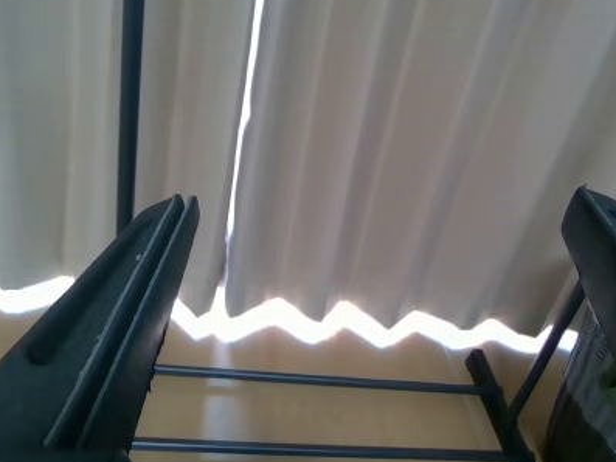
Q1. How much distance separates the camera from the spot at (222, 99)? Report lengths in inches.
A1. 35 in

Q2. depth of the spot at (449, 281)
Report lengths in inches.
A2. 45 in

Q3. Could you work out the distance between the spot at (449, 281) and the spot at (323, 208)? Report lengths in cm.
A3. 36 cm

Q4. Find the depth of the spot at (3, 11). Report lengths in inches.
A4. 31 in

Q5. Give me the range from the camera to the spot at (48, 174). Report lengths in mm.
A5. 975 mm

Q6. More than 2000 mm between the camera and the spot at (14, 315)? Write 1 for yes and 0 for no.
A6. 0

